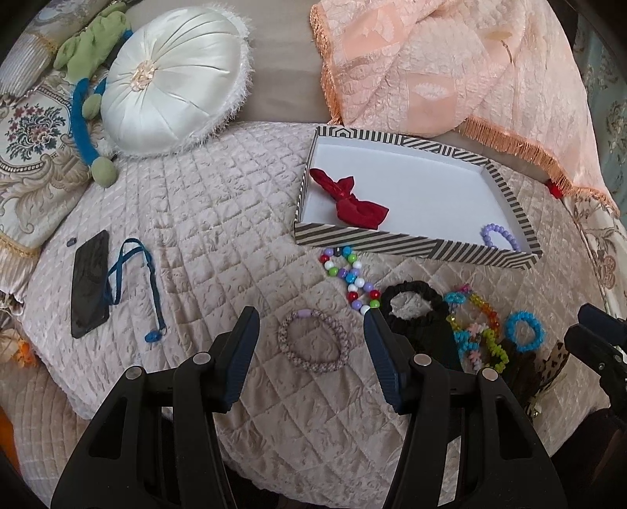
Less than 40 centimeters from the camera: is that where pixel column 315, row 224 is?
A) Yes
B) No
A) Yes
Which is the closer of the two, pixel column 115, row 232 or pixel column 313, row 72?
A) pixel column 313, row 72
B) pixel column 115, row 232
B) pixel column 115, row 232
From the camera, how far is pixel column 195, row 320?
A) 9.4 centimeters
B) 20.4 centimeters
C) 96.2 centimeters
D) 44.3 centimeters
B) 20.4 centimeters
Give me the depth of pixel column 300, row 330.
A) 41.2 centimeters
B) 4.9 centimeters
C) 10.0 centimeters
D) 20.3 centimeters
D) 20.3 centimeters
Are the camera and pixel column 480, row 304 separated by more than 10 centimeters?
A) No
B) Yes
B) Yes
Can you tell how far pixel column 386, row 280 is from the camera?
A) 23.5 centimeters
B) 60.7 centimeters
C) 37.8 centimeters
D) 97.6 centimeters
A) 23.5 centimeters
Find the real distance, not the image one, between pixel column 386, row 280 and pixel column 115, row 232.
A) 38.2 centimeters
B) 65.9 centimeters
A) 38.2 centimeters
